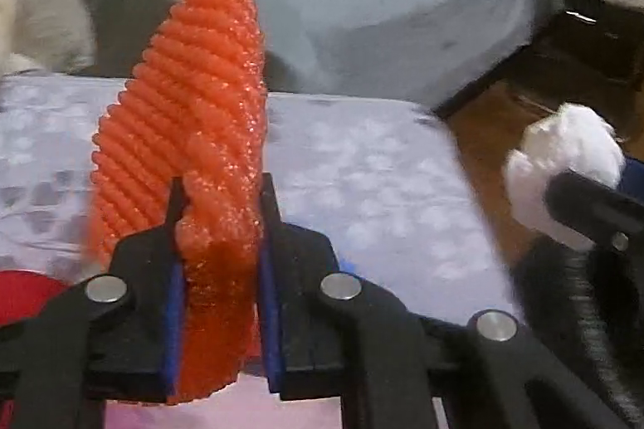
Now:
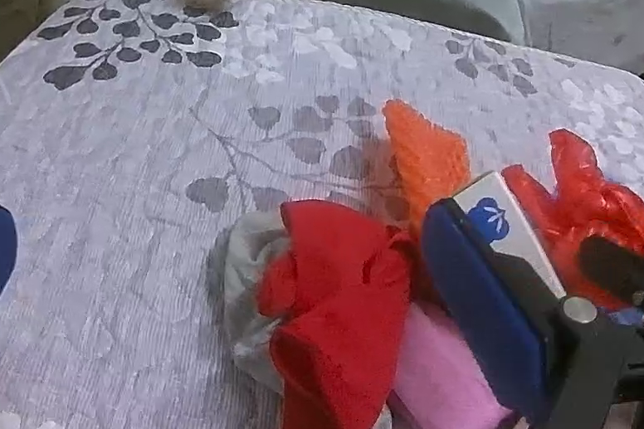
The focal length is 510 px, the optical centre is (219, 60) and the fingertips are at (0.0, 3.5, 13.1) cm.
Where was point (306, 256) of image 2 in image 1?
out of view
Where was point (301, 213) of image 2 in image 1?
out of view
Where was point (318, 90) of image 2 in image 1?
[58, 165]
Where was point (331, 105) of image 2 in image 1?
[66, 179]
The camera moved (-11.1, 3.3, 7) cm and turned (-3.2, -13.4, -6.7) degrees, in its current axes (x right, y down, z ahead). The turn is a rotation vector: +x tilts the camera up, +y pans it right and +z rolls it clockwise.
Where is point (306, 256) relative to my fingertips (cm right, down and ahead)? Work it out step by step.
Same point in image 1: out of view, so can't triangulate
Depth by eye ≈ 17.9 cm
Right of the camera ≈ 3.3 cm
Down from the camera ≈ 7.4 cm
From the fingertips = (right, down, depth) − fingertips = (3.3, 7.4, 17.9) − (0.0, 3.5, 13.1) = (3.3, 3.9, 4.8) cm
Between the fingers? no
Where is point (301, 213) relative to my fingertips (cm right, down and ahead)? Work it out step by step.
Same point in image 1: out of view, so can't triangulate
Depth by eye ≈ 19.3 cm
Right of the camera ≈ 3.3 cm
Down from the camera ≈ 6.1 cm
From the fingertips = (right, down, depth) − fingertips = (3.3, 6.1, 19.3) − (0.0, 3.5, 13.1) = (3.3, 2.6, 6.2) cm
Between the fingers? no
